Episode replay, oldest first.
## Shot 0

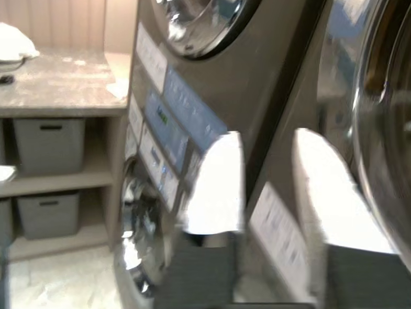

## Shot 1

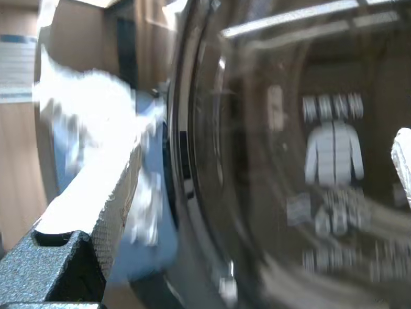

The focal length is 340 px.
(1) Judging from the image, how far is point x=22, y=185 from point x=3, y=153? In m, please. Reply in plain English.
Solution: Somewhere around 0.178 m.
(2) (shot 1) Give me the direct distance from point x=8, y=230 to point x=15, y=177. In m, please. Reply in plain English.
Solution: Somewhere around 0.253 m.
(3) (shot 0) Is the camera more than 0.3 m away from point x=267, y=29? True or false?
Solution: true
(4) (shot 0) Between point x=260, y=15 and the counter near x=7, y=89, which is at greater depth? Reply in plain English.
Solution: I think the counter near x=7, y=89.
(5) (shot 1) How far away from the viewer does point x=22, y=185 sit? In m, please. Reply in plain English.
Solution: About 1.768 m from the camera.
